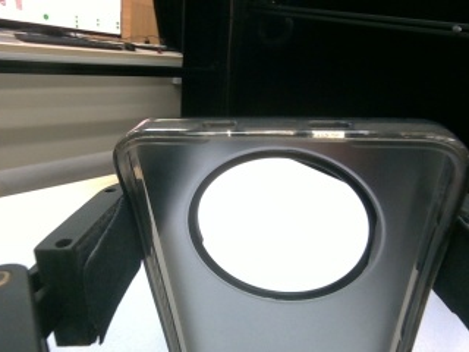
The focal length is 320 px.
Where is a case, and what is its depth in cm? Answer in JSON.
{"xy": [399, 160], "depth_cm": 6.8}
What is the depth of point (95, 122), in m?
1.555
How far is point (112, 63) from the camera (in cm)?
112.3
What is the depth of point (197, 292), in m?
0.090
